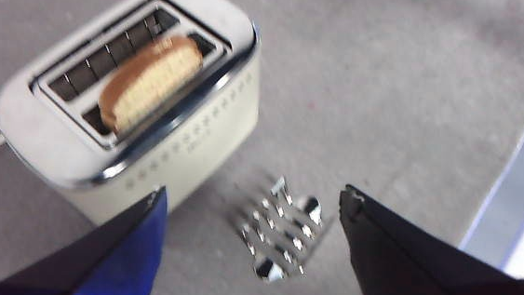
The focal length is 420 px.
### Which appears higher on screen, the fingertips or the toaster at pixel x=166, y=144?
The toaster at pixel x=166, y=144.

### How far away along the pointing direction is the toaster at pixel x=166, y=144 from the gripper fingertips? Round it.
Around 24 cm.

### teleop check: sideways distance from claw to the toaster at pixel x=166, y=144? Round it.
Left 8 cm.

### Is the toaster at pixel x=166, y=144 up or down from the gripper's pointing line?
Down.

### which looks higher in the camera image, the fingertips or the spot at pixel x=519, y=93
The spot at pixel x=519, y=93.

